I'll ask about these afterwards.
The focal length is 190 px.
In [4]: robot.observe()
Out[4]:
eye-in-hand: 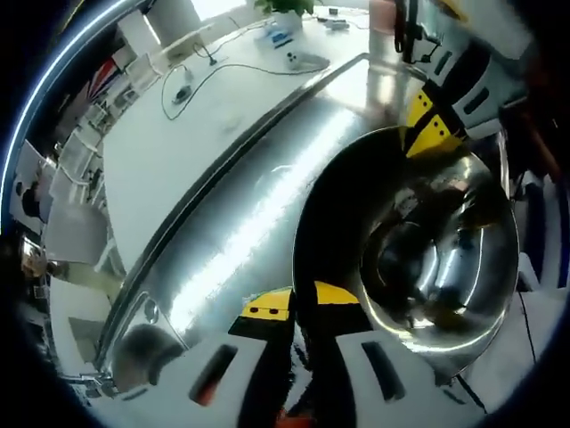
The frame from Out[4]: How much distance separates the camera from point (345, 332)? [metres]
0.061
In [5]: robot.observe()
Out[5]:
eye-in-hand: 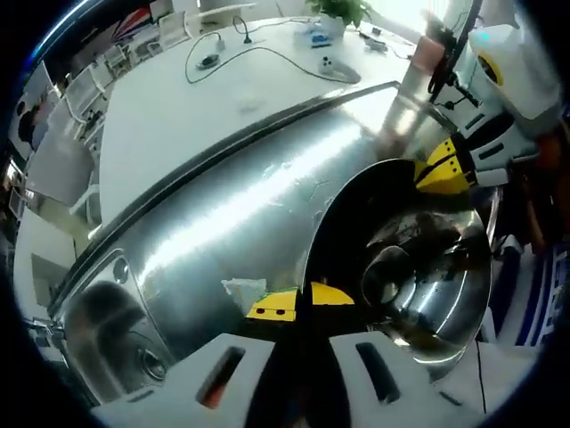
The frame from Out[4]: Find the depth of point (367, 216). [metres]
0.153
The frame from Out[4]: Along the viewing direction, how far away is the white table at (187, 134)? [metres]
0.393
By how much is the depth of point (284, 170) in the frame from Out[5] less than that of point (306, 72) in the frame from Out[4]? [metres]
0.175
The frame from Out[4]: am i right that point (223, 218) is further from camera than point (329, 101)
No
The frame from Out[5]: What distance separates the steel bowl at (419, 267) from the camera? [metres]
0.161
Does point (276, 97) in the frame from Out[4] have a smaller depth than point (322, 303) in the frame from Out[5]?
No
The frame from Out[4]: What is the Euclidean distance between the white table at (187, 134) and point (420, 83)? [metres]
0.569
